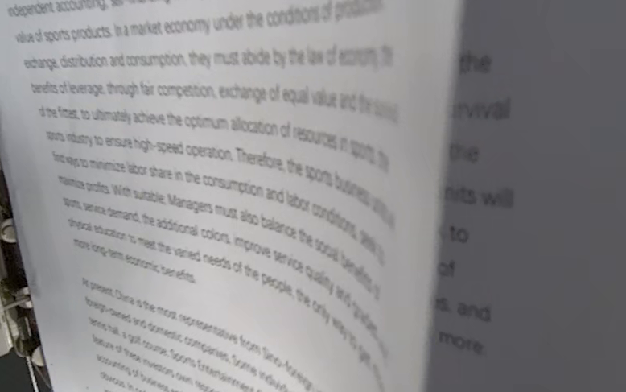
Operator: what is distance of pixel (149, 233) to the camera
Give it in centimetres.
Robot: 15.2 cm.
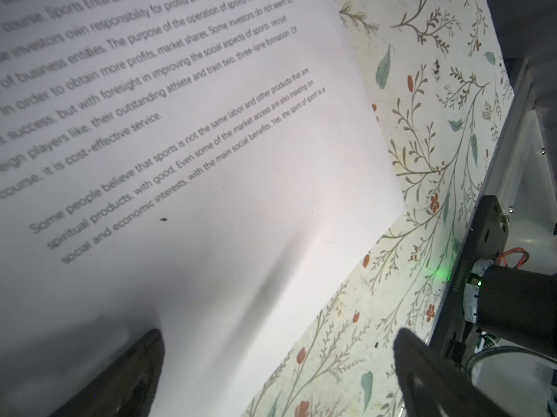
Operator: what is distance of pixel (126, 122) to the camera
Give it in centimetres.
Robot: 8.8 cm.
